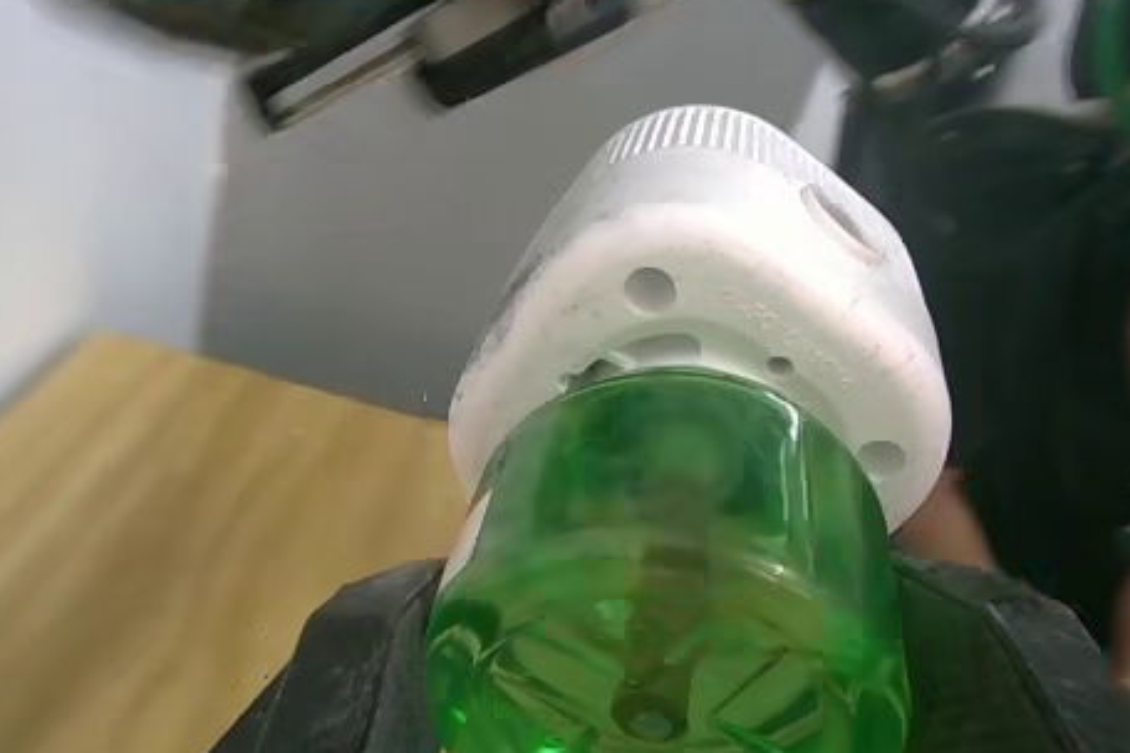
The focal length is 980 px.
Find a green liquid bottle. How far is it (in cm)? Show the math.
Location: (665, 662)
Edge pixels: (434, 613), (898, 613)
Size in the image = 898 - 434 = 464 px
Real size: about 3.8 cm
Depth = focal length * real size / size in the image = 980 * 3.8 / 464 = 8.0 cm
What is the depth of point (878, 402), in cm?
9.3
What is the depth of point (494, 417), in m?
0.099
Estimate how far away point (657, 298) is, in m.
0.090
